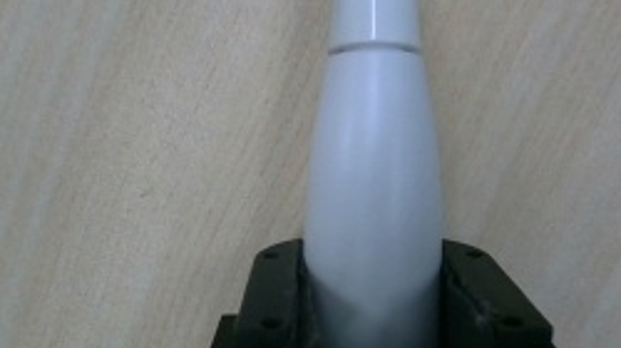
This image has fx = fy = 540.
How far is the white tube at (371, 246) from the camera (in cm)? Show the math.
True size ≈ 2.1 cm
Endpoints: (306, 246), (440, 246)
Size in the image = 440 − 306 = 134 px
Distance from the camera = focal length × true size ÷ size in the image = 540 × 2.1 ÷ 134 = 8.5 cm
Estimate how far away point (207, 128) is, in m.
0.105
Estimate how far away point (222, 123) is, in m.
0.105
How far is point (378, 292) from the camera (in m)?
0.082
